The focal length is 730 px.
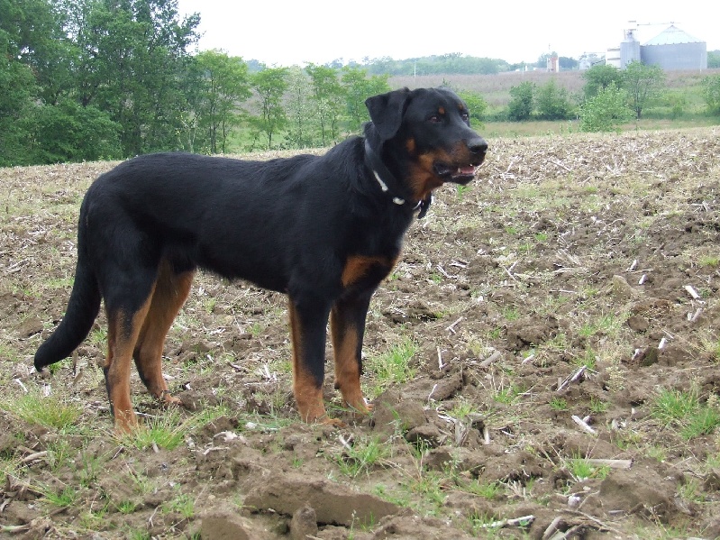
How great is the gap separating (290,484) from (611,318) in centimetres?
340

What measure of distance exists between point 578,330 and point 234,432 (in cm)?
275

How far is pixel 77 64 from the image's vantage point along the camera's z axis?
5217 cm

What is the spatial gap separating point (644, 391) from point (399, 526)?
6.66 feet

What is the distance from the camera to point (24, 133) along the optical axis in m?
45.1

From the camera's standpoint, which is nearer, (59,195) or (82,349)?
(82,349)

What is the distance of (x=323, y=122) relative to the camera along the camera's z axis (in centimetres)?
5741

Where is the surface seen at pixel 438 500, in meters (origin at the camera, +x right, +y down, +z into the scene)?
(0.35, 1.03, 3.24)

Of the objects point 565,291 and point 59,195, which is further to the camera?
point 59,195

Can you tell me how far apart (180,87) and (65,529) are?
185 feet

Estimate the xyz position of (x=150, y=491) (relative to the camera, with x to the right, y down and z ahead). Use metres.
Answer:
(-1.01, 1.07, 3.50)

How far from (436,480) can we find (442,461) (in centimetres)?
21

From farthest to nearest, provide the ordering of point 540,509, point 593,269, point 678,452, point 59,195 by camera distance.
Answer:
point 59,195 > point 593,269 > point 678,452 > point 540,509

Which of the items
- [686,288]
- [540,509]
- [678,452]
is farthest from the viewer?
[686,288]

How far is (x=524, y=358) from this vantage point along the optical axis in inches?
205

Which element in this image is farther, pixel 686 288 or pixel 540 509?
pixel 686 288

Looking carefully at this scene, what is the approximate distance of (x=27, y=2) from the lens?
158 feet

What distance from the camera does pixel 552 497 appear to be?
3.20 m

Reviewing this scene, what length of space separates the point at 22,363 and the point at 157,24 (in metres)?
54.6

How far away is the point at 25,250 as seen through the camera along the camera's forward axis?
975cm

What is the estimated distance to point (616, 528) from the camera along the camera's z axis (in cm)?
287

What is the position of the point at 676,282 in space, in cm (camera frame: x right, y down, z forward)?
(275, 11, 630)

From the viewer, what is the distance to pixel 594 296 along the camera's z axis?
6.42 m
